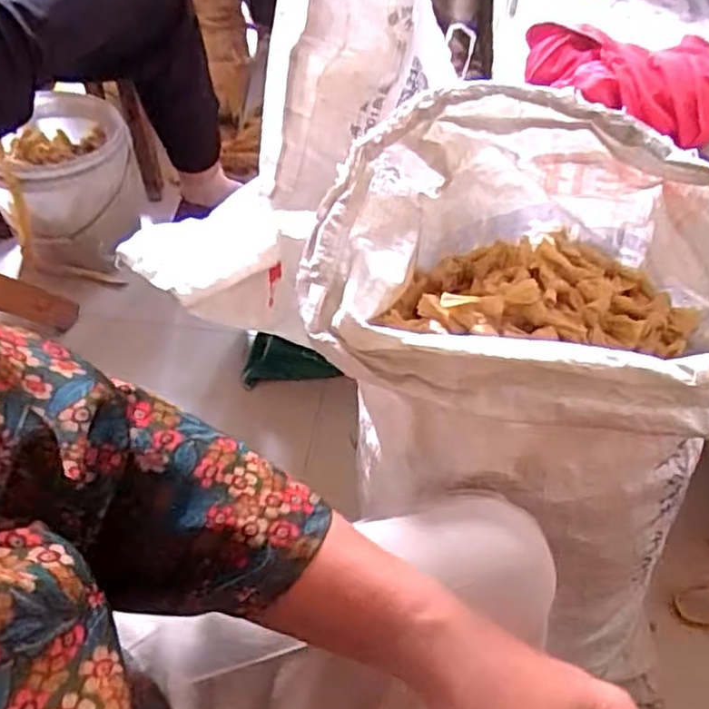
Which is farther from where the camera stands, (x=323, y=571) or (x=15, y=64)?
(x=15, y=64)

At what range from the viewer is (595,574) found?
23.83 inches

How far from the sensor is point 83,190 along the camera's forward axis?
114.4 cm

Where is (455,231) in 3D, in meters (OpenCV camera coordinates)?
(0.099, -0.118, 0.664)

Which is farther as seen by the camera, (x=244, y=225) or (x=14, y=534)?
(x=244, y=225)

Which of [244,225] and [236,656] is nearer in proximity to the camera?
[236,656]

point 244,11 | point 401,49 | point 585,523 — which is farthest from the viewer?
point 244,11

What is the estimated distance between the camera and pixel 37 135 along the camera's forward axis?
1254 millimetres

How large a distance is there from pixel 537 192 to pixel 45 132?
3.159 feet

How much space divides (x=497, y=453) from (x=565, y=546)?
13.0cm

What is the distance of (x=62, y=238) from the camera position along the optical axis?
3.863ft

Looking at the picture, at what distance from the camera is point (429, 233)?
25.58 inches

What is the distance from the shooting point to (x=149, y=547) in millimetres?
322

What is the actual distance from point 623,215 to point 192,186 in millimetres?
873

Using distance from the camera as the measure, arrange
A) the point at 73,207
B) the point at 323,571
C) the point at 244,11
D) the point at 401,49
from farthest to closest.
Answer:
the point at 244,11
the point at 73,207
the point at 401,49
the point at 323,571

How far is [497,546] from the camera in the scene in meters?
0.415

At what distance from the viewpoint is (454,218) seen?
655mm

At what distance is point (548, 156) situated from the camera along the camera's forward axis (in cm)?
58.2

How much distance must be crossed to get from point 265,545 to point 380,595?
0.189 feet

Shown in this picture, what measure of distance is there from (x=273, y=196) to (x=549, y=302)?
0.411 m

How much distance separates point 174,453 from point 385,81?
537 mm

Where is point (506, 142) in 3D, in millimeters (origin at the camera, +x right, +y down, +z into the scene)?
(129, -178, 579)

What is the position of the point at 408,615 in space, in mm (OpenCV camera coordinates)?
(25, 118, 303)
